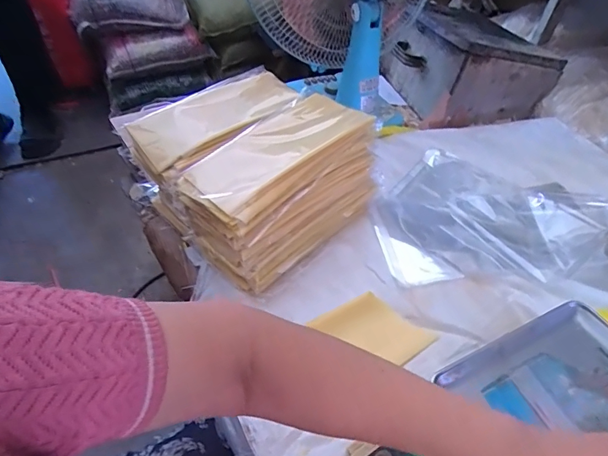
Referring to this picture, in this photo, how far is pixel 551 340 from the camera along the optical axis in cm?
45.5

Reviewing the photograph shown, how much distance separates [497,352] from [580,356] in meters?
0.093

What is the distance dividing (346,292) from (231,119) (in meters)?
0.328

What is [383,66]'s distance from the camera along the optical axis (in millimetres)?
1166

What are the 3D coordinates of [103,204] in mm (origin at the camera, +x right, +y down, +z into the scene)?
(-681, -81, 1395)

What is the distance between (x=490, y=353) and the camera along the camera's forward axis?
43.8 cm

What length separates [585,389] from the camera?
423mm

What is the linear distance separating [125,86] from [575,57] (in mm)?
1531

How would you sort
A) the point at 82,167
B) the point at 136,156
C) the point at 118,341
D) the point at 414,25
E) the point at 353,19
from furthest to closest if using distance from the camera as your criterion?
the point at 82,167 → the point at 414,25 → the point at 353,19 → the point at 136,156 → the point at 118,341

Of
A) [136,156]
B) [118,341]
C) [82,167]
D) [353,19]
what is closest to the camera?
[118,341]

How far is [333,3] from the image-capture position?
80.7 cm

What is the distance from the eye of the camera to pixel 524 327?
0.459 metres

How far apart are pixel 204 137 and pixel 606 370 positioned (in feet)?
1.969

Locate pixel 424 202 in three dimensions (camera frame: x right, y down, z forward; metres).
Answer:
(0.218, -0.045, 0.741)

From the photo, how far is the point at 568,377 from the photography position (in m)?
0.430

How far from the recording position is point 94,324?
0.212m

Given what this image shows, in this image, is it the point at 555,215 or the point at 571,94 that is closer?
the point at 555,215

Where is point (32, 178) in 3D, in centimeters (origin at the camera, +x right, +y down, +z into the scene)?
(-93.8, -17.0, 141.9)

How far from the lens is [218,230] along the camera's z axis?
554mm

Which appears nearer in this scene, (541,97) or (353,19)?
(353,19)

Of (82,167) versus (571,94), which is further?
(82,167)

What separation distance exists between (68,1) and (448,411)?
1.839m
